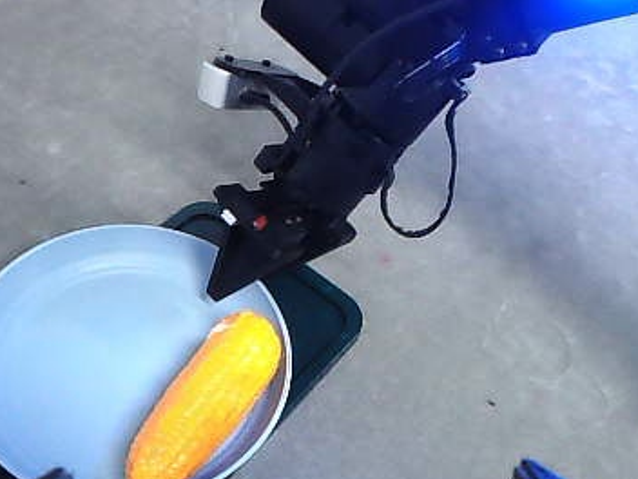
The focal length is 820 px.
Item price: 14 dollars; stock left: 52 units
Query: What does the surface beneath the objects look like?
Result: It is a plain grey surface with a few small dark specks.
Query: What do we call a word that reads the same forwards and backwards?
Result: It is called a palindrome.
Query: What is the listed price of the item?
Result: 14 dollars
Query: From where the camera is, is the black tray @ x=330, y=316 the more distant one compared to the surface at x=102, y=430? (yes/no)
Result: Yes
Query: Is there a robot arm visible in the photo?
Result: Yes, a dark robot arm reaches in from the top of the photo.
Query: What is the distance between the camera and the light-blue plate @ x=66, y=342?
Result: 20.9 inches
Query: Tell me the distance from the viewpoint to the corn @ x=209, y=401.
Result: 18.9 inches
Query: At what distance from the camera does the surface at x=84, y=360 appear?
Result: 20.7 inches
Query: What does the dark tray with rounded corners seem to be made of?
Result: It seems to be made of plastic.
